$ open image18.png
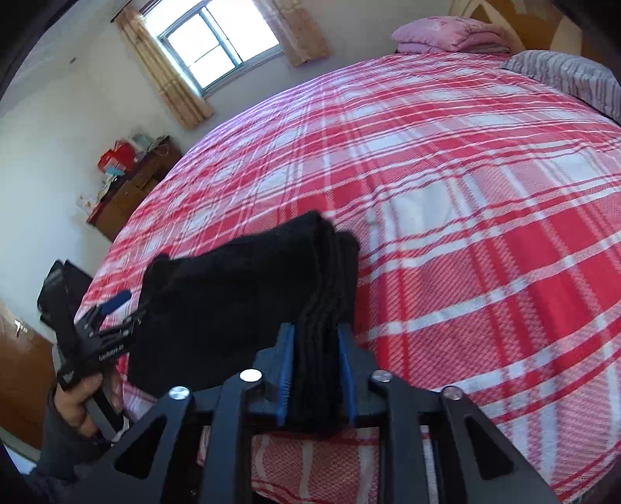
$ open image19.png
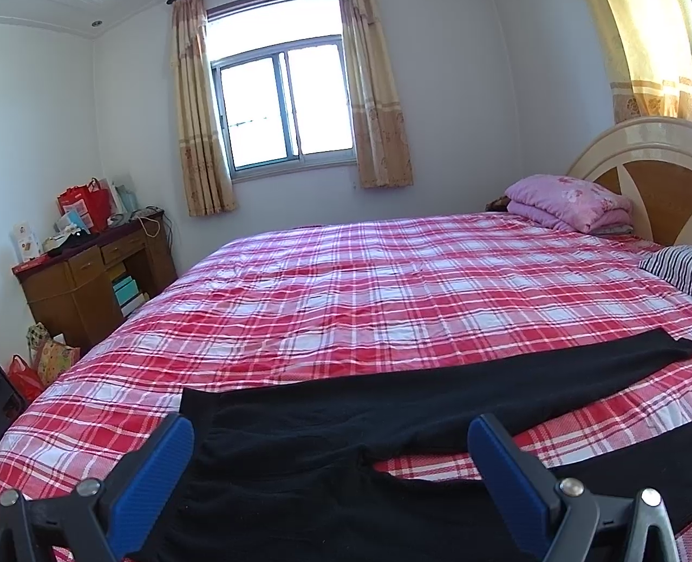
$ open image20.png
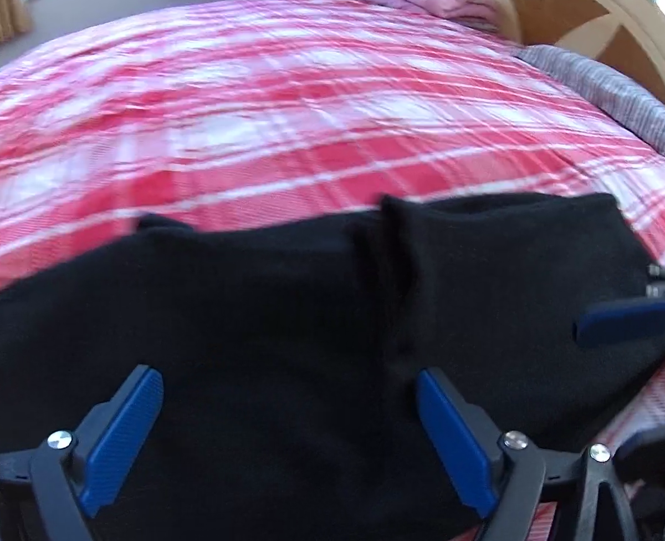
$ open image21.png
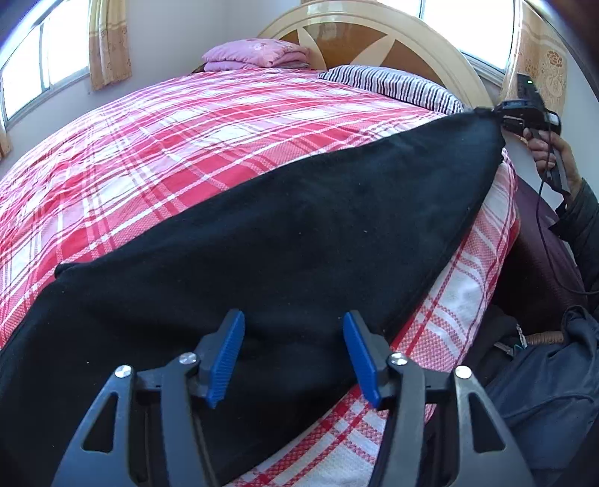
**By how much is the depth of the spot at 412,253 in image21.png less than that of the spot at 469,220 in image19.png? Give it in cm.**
127.5 cm

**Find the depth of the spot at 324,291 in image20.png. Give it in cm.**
13.8 cm

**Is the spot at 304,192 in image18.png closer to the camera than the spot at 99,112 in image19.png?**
Yep

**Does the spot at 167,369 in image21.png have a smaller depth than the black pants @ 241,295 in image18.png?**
Yep

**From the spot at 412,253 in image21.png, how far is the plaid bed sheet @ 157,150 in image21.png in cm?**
32.2 cm

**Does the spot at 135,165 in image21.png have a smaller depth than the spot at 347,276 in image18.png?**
Nope

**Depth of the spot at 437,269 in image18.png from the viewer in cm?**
12.6 cm

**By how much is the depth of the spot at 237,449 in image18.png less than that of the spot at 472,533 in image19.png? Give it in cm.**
16.5 cm

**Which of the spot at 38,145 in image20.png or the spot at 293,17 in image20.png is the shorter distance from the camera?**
The spot at 38,145 in image20.png

